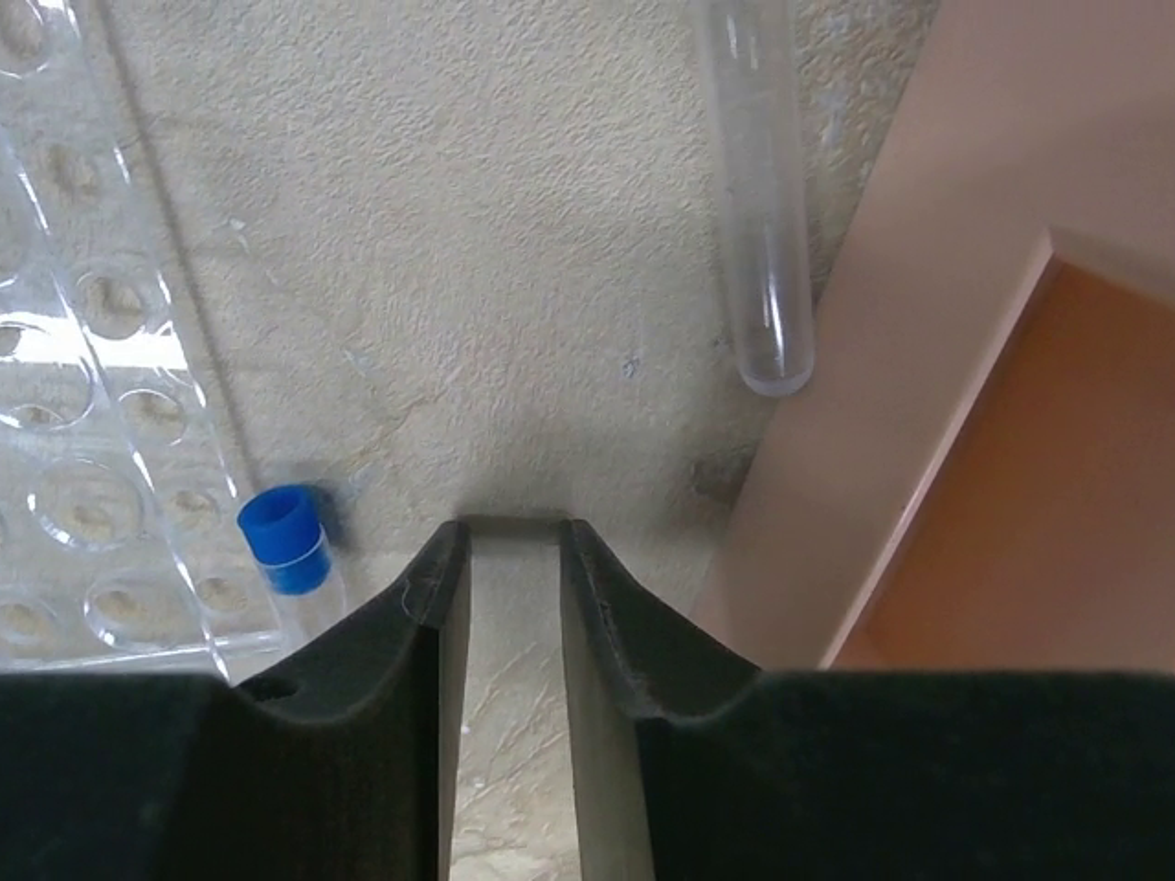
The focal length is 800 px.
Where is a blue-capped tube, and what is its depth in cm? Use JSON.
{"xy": [285, 544], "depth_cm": 13.7}
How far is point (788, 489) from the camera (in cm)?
13.5
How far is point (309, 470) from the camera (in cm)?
14.2
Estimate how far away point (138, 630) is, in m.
0.157
